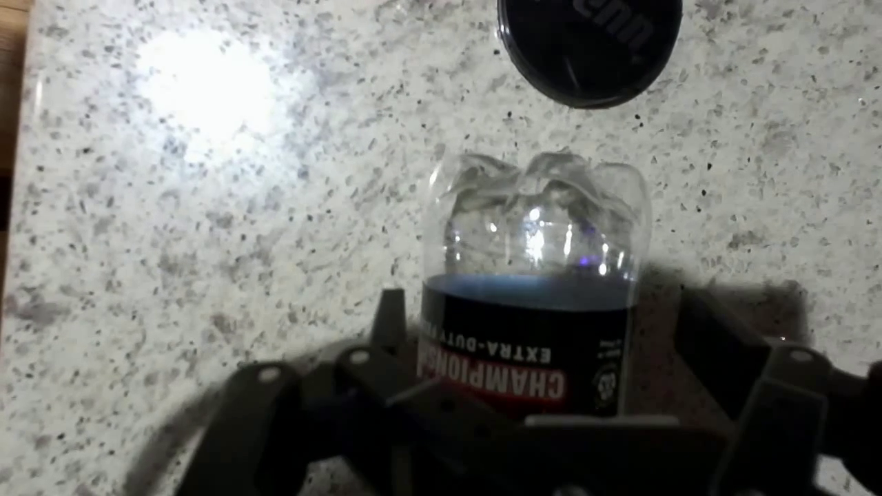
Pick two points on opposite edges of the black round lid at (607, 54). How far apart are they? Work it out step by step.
Physical size ~ 7.0 cm
Opposite edges: (508, 54), (670, 54)
Size in the image = 670 - 508 = 162 px
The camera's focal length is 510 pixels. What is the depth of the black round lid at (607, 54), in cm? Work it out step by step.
Distance from the camera = focal length * physical size / size in the image = 510 * 7.0 / 162 = 22.0 cm
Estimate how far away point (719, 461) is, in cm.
7.7
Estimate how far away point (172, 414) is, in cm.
20.6
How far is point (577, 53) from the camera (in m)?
0.207
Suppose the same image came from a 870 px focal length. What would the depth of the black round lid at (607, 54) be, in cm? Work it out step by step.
Distance from the camera = focal length * physical size / size in the image = 870 * 7.0 / 162 = 37.6 cm
